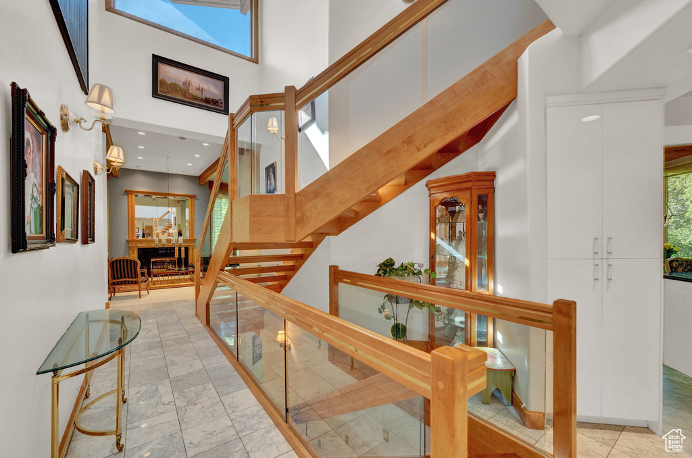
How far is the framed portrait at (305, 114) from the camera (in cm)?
234.8
